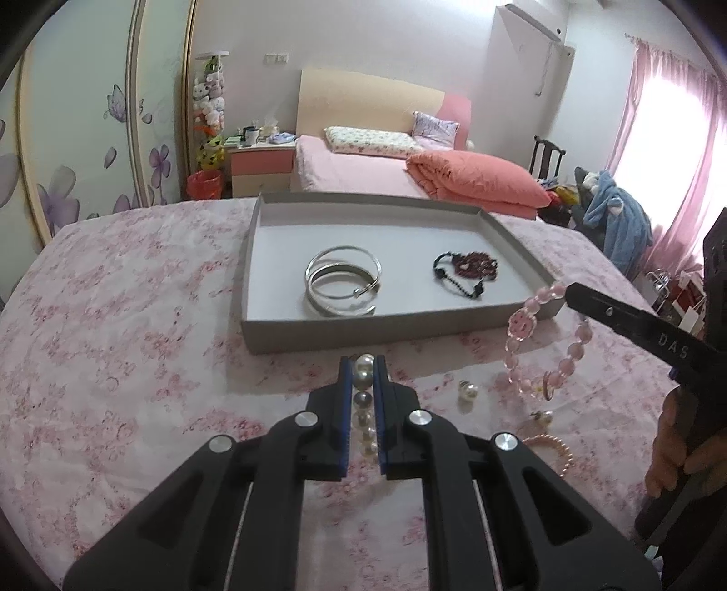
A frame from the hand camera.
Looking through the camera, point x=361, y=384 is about 0.118 m away.
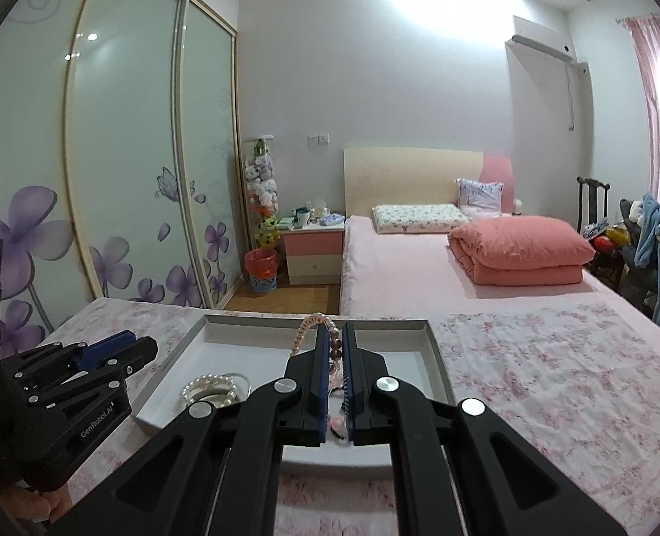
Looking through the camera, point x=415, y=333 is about 0.353 m away.
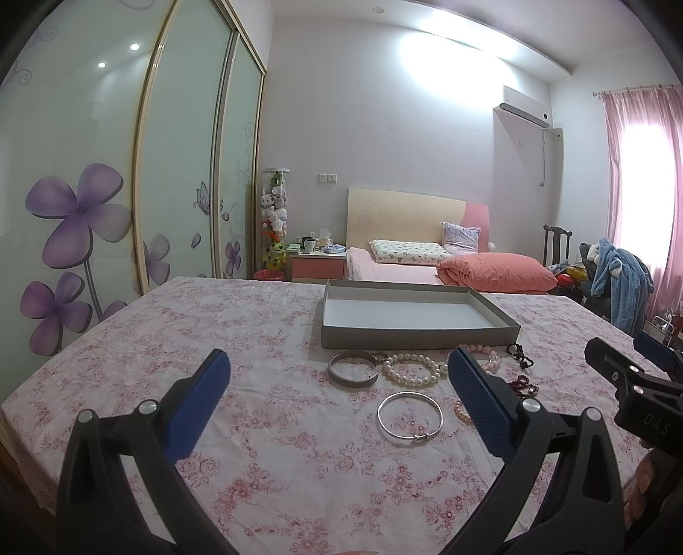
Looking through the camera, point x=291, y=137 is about 2.197 m away.
